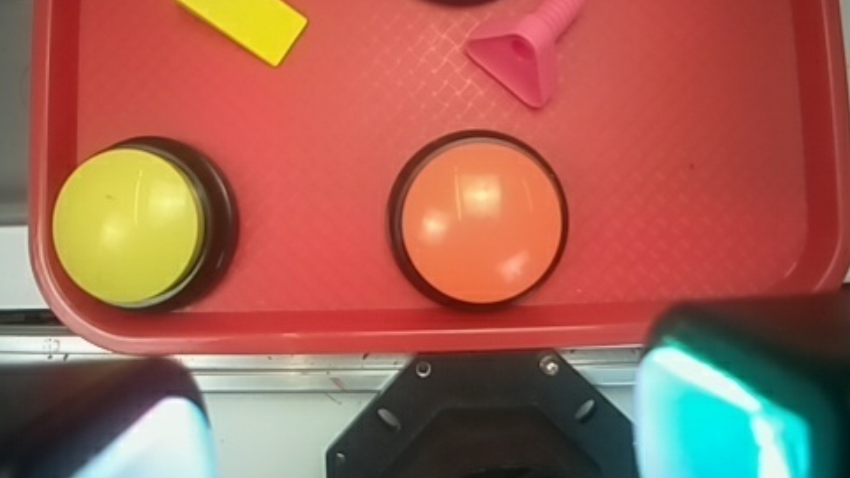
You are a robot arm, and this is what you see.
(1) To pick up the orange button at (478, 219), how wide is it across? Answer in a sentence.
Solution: Edge to edge, the orange button at (478, 219) spans 3.1 inches.
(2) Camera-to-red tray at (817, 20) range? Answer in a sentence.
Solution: The red tray at (817, 20) sits 11.3 inches from the camera.
